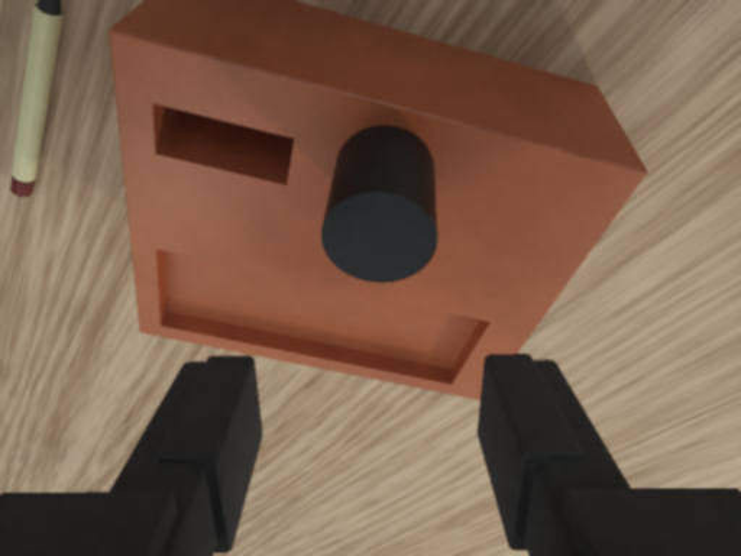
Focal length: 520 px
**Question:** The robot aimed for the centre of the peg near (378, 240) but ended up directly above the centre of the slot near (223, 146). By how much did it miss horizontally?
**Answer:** around 4.6 centimeters

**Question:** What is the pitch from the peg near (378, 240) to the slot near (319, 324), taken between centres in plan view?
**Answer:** around 7.1 centimeters

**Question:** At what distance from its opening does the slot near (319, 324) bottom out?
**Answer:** around 0.8 centimeters

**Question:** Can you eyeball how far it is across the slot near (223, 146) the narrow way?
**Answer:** around 1.6 centimeters

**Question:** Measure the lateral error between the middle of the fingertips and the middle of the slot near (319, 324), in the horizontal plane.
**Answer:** around 5.7 centimeters

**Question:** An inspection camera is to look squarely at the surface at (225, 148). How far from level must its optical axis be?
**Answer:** around 0 deg

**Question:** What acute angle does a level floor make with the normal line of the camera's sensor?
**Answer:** around 46 deg

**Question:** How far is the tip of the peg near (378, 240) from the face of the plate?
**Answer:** around 3.1 centimeters

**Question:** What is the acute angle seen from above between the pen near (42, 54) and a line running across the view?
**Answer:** around 59 deg

